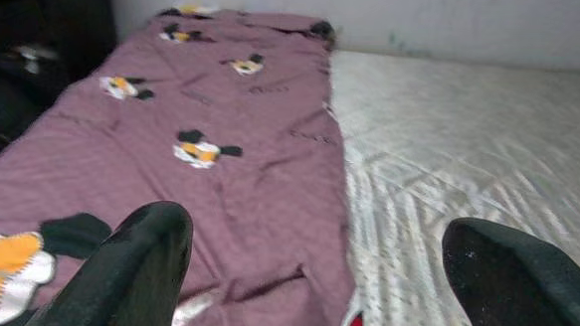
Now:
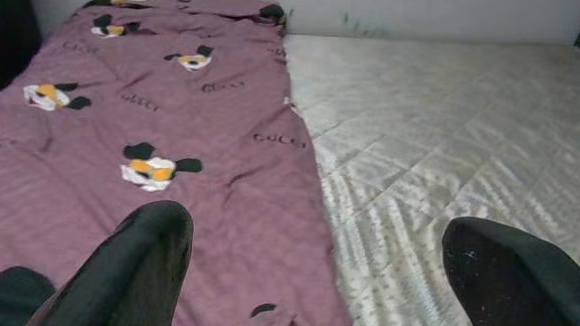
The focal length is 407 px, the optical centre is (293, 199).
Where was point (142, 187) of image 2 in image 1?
[190, 164]
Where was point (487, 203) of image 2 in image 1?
[502, 208]
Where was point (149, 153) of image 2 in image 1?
[198, 138]
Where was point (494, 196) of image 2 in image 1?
[510, 203]
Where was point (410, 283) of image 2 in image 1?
[414, 266]
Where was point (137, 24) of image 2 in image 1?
[200, 33]
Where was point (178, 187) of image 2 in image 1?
[220, 167]
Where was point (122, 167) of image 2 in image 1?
[175, 147]
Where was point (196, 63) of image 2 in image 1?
[248, 68]
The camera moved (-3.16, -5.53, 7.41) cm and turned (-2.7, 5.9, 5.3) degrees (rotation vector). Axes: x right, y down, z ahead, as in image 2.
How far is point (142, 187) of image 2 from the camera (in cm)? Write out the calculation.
Same point in image 1: (190, 164)
Lens distortion: small
Without the rotation = (190, 164) rotated by (2.7, -5.9, -5.3) degrees = (140, 155)
Shift in y = 155 - 187 = -32 px
Pixels from centre = 155 - 199 = -44 px
Depth = (focal length * move down - pixels from centre * move ahead) / shift = (407 * (-5.53) - (-44) * 7.41) / (-32) = (-2250.71 - (-326.04)) / (-32) = -1924.67 / (-32) = 60.1 cm
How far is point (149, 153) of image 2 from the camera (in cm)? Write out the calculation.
Same point in image 1: (198, 138)
Lens distortion: small
Without the rotation = (198, 138) rotated by (2.7, -5.9, -5.3) degrees = (145, 127)
Shift in y = 127 - 153 = -26 px
Pixels from centre = 127 - 199 = -72 px
Depth = (focal length * move down - pixels from centre * move ahead) / shift = (407 * (-5.53) - (-72) * 7.41) / (-26) = (-2250.71 - (-533.52)) / (-26) = -1717.19 / (-26) = 66.0 cm
